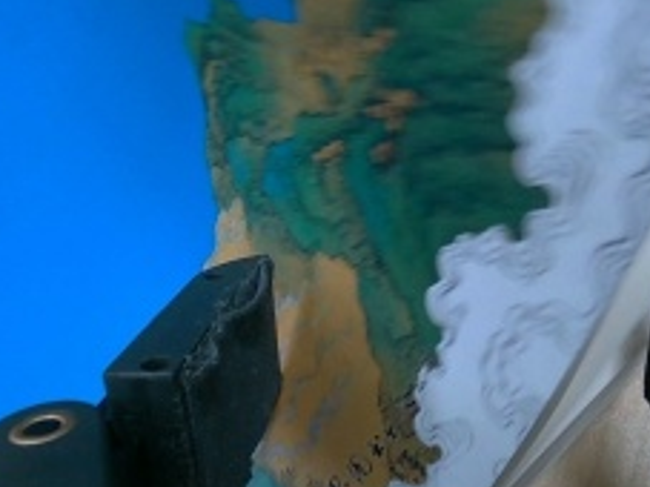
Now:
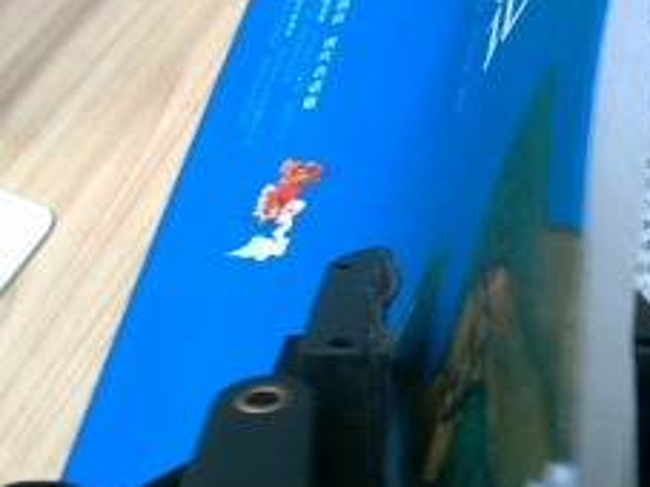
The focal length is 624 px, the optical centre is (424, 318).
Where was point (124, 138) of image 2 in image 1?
out of view
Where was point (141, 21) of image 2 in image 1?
out of view
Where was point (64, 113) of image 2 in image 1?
out of view
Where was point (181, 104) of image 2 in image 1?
out of view
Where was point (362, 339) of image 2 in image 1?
on the gripper
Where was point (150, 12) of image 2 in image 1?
out of view
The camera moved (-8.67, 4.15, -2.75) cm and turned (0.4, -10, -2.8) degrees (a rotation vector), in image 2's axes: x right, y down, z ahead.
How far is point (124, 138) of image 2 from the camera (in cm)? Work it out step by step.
Same point in image 1: out of view, so can't triangulate
Depth ≈ 26.2 cm
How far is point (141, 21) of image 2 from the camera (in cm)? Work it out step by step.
Same point in image 1: out of view, so can't triangulate
Depth ≈ 30.1 cm
